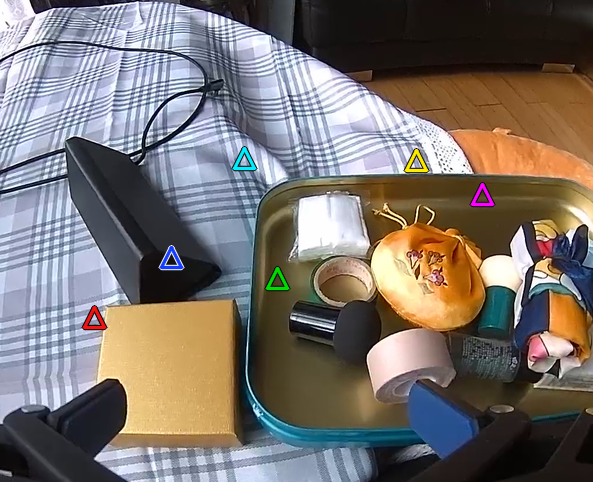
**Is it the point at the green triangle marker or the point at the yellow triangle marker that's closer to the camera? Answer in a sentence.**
It's the point at the green triangle marker.

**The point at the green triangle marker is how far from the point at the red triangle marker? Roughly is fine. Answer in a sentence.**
That's roughly 14 cm.

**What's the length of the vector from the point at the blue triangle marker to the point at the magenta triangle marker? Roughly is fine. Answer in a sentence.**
I get 25 cm.

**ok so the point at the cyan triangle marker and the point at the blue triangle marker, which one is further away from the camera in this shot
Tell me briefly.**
Looks like the point at the cyan triangle marker.

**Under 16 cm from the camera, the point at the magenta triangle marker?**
No.

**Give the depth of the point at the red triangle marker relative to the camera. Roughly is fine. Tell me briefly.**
Depth: 29 cm.

